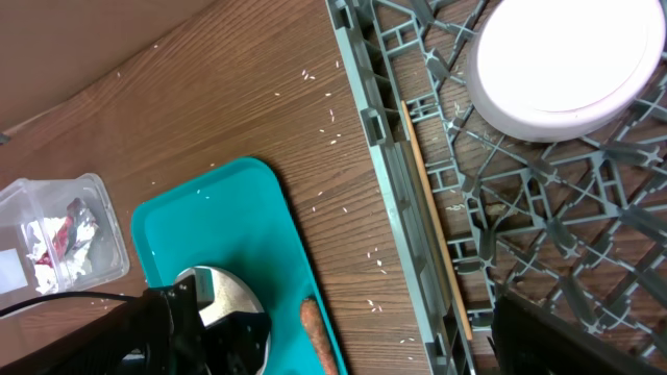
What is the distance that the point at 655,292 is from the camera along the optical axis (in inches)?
10.48

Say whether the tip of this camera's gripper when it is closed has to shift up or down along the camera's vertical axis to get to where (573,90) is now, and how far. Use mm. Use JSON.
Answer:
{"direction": "up", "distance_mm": 94}

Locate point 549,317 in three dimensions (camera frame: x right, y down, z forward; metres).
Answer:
(0.050, 0.030, 0.076)

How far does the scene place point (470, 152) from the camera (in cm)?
32.0

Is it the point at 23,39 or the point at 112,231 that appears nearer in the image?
the point at 23,39

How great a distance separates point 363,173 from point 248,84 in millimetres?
187

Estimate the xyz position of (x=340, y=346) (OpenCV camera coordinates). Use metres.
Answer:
(0.012, 0.198, 0.416)

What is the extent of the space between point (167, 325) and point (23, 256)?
848 mm

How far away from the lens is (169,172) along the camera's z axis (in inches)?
19.98

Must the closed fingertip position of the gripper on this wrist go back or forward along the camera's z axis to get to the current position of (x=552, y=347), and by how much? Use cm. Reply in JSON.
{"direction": "back", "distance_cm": 2.4}

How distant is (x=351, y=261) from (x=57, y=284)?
23.04 inches

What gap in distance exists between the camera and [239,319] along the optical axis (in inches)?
14.44

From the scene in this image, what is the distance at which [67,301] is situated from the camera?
69.1cm

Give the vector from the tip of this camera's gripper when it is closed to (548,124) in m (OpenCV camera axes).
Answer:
(0.141, -0.075, 0.121)

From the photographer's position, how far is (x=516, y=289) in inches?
12.66

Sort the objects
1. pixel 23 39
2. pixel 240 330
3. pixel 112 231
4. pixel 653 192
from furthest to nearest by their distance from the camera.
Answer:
pixel 112 231, pixel 23 39, pixel 240 330, pixel 653 192

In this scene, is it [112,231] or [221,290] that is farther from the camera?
[112,231]

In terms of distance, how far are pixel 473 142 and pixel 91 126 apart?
61.1cm

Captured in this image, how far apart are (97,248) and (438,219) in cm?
59.6

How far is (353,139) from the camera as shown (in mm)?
374

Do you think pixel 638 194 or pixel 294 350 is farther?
pixel 294 350

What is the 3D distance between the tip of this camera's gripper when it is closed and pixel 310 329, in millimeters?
340

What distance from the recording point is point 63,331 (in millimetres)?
715

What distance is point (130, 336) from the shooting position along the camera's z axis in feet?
0.25

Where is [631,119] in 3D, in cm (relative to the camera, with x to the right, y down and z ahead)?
(23.4, -5.2, 26.0)

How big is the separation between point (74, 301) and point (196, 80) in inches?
21.65

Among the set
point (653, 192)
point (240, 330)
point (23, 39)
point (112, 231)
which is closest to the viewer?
point (653, 192)
